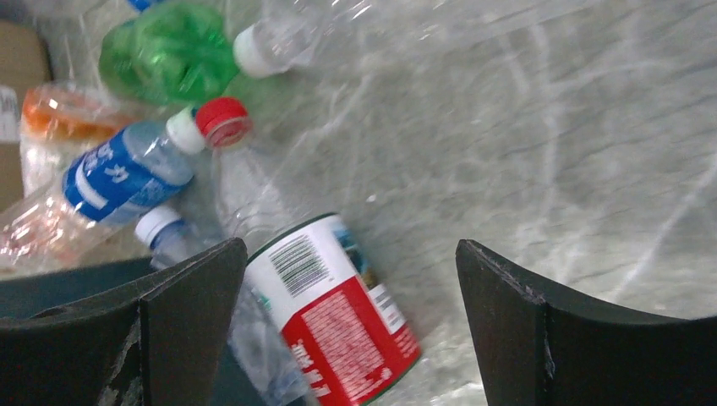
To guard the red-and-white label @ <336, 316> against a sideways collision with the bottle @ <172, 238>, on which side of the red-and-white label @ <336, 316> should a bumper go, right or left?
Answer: left
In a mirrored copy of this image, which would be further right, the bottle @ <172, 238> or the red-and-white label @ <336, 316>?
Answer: the bottle
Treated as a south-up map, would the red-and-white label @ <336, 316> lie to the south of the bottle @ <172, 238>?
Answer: no
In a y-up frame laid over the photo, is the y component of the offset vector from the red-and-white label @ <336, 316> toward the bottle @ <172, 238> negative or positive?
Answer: positive
